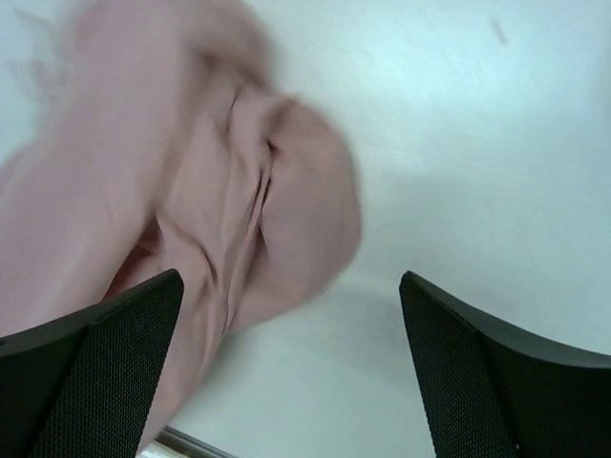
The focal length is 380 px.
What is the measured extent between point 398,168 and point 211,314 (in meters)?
0.21

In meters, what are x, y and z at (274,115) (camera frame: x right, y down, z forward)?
(-0.026, -0.099, 0.310)

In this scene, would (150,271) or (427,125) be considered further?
(150,271)

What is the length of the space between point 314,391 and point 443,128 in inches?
11.13

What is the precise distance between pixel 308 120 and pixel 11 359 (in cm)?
27.6

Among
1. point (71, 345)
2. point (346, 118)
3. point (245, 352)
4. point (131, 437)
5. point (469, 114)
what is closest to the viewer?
point (71, 345)

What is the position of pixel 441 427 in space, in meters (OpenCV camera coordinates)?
(0.039, 0.055, 0.105)

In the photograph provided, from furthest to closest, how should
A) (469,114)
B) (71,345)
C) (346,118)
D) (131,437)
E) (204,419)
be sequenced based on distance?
(204,419), (346,118), (469,114), (131,437), (71,345)

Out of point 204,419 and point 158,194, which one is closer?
point 158,194

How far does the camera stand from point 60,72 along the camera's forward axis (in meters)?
0.41

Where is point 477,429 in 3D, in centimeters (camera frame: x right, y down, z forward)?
(3.9, 4.4, 8.4)

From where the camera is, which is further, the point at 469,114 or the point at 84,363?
the point at 469,114

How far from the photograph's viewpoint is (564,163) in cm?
27.9

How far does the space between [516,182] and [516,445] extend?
0.876ft

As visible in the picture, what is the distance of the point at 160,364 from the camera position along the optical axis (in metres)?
0.13

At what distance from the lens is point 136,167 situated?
0.31 m

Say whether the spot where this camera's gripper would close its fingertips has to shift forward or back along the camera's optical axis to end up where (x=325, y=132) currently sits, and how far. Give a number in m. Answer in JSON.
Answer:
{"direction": "forward", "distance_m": 0.157}

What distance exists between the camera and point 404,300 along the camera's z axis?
0.15 meters

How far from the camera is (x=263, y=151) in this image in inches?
12.13

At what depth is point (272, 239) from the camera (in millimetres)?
319

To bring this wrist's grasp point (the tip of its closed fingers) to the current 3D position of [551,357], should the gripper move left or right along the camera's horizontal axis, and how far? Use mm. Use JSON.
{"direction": "right", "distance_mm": 51}

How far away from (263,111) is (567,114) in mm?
232

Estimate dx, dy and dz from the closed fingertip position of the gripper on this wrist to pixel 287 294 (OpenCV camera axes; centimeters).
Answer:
(-1.0, 3.7, 18.9)

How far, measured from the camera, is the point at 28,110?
0.44 meters

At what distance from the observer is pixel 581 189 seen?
0.916 ft

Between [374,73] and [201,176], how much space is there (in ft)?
0.55

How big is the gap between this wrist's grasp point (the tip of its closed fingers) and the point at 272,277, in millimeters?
192
